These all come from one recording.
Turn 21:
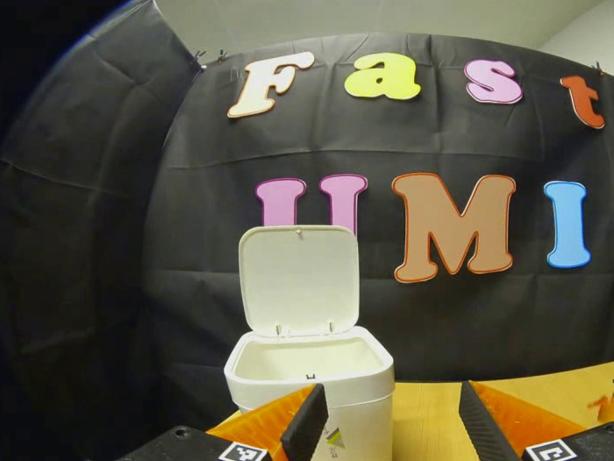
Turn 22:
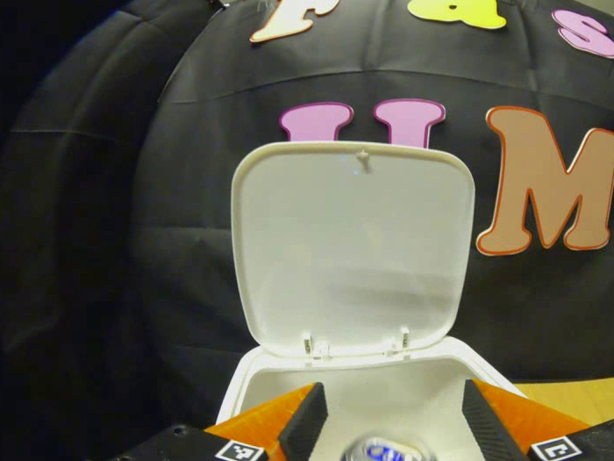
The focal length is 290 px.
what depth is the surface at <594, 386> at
243 mm
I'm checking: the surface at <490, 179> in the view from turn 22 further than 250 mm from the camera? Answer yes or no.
yes
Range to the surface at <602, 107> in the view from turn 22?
248 mm
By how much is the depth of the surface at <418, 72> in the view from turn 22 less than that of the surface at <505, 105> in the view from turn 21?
152 mm
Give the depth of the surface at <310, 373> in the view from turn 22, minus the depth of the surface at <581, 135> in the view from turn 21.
-237 mm
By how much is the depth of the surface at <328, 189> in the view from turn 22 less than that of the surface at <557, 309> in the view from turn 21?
282 mm
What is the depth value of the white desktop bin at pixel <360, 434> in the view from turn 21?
237 mm
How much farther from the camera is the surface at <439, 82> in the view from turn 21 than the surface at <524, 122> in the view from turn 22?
334 mm
